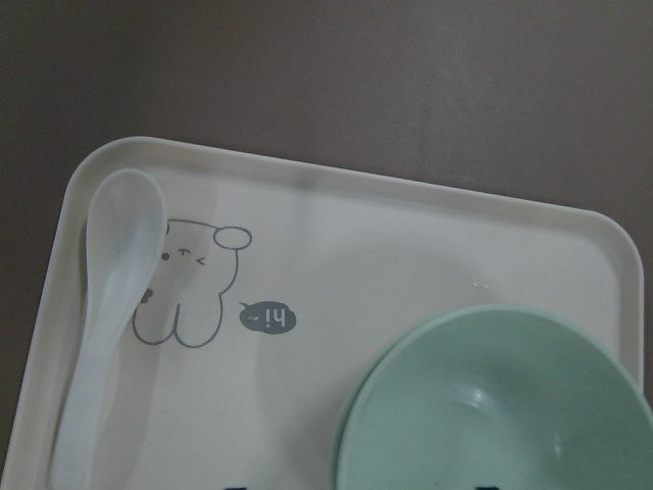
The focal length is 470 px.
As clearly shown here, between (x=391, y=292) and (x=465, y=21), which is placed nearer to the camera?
(x=391, y=292)

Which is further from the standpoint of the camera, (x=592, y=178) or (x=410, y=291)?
(x=592, y=178)

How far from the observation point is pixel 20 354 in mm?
223

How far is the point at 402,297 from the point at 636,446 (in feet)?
0.401

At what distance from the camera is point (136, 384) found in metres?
0.228

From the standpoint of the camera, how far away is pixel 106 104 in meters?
0.250

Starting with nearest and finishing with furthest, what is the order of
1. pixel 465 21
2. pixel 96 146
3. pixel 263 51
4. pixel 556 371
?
pixel 556 371
pixel 96 146
pixel 263 51
pixel 465 21

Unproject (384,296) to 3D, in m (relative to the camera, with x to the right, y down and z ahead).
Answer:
(0.030, 0.026, 0.253)

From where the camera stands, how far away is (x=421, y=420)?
0.756ft

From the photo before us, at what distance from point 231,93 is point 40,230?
120mm

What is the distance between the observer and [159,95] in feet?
0.836

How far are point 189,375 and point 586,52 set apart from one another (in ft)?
1.005

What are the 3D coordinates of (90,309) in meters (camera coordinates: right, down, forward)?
(-0.109, 0.029, 0.219)

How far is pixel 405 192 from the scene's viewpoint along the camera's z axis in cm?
26.2

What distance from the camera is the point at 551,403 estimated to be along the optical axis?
22.8cm

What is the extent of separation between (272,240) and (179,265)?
0.049 meters

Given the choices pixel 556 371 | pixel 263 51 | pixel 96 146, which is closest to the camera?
pixel 556 371

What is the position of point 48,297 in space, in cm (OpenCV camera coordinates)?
(-13.0, 2.3, 22.1)

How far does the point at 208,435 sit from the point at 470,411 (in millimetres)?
129

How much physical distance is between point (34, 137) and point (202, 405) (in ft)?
0.526

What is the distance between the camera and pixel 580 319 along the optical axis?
0.268 metres

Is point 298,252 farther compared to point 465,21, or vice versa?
point 465,21

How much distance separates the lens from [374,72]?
0.276 m
